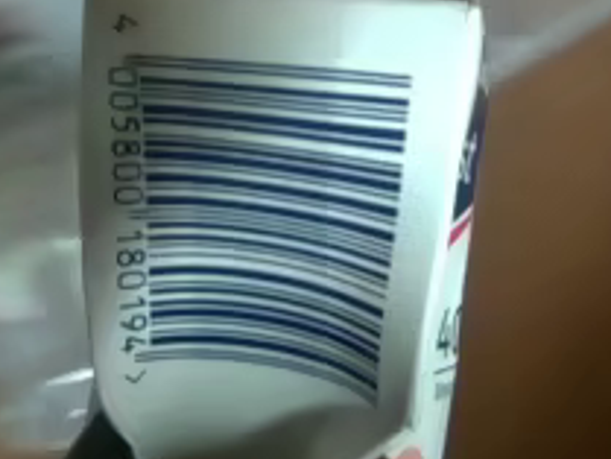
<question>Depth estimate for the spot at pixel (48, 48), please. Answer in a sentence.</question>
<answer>The distance from the camera to the spot at pixel (48, 48) is 28.4 centimeters.</answer>
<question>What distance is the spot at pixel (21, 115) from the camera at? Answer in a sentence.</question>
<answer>From the lens, the spot at pixel (21, 115) is about 30.1 centimeters away.</answer>
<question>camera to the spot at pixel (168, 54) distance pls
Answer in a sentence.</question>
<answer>From the lens, the spot at pixel (168, 54) is about 7.5 centimeters away.</answer>
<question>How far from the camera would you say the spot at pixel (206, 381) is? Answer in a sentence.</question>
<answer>Measured from the camera, the spot at pixel (206, 381) is 8.2 centimeters away.</answer>
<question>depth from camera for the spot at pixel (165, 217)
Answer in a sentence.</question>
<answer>The depth of the spot at pixel (165, 217) is 7.9 centimeters.</answer>
